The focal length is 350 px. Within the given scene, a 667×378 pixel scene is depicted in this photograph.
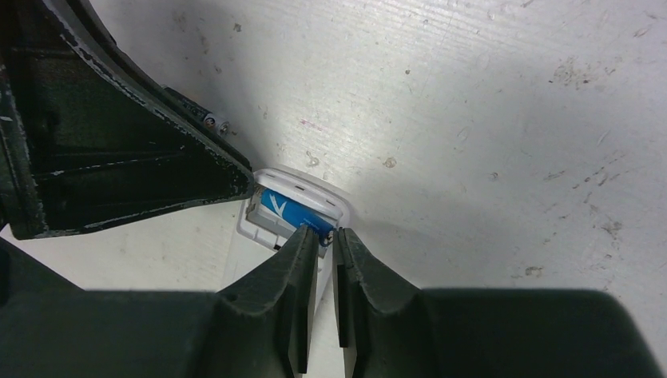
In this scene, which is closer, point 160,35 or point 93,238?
point 160,35

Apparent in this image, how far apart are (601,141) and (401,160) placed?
2.93 inches

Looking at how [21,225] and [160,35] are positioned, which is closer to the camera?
[21,225]

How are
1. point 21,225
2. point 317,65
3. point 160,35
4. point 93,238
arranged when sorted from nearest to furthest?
point 21,225 < point 317,65 < point 160,35 < point 93,238

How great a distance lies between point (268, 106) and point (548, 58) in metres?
0.117

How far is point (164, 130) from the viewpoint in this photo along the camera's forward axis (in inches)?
5.31

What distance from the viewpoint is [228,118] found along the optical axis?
17.6cm

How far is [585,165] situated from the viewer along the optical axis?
0.132m

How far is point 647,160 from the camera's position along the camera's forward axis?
0.410ft

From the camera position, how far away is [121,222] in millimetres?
136

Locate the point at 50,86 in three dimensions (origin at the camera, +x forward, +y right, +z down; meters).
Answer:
(0.111, -0.092, -0.033)

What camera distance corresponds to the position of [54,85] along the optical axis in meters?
0.111

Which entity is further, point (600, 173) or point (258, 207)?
point (258, 207)

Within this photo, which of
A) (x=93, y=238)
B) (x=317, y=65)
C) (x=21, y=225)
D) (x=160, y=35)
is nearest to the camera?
(x=21, y=225)

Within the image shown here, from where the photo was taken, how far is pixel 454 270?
16.1 centimetres

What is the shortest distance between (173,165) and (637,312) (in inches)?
7.86

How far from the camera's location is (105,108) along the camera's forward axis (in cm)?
12.1

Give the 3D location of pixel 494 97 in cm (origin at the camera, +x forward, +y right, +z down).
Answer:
(13.5, 6.3, -3.6)

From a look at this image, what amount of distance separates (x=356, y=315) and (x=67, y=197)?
0.116 meters

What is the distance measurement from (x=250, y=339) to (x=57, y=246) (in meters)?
0.289

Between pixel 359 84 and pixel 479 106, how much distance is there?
1.97 inches

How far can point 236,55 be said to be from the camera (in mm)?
165

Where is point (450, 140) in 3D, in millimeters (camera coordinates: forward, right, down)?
(145, 49, -20)
